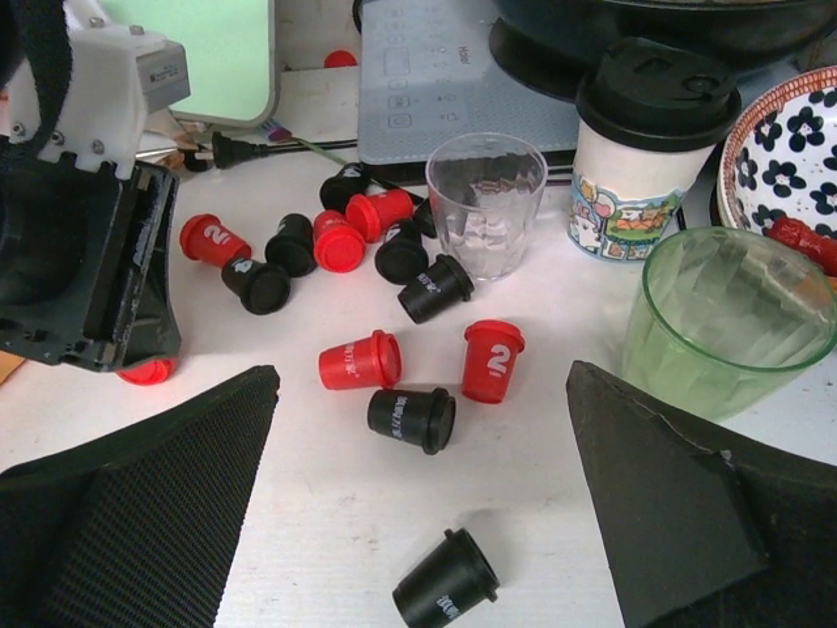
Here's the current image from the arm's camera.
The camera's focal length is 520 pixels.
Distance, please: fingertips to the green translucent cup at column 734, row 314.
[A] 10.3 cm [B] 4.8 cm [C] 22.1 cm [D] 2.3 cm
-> C
